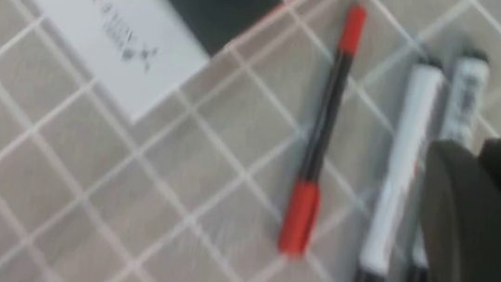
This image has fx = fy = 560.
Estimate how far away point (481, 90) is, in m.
0.29
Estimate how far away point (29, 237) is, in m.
0.31
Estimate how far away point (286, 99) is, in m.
0.31
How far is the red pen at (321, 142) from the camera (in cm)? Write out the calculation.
Real span ≈ 13.6 cm
Endpoints: (288, 255), (363, 7)
Apparent span = √((363 − 288)² + (255 − 7)²) = 259 px
Distance from the camera = focal length × real span ÷ apparent span = 560 × 13.6 ÷ 259 = 29.4 cm
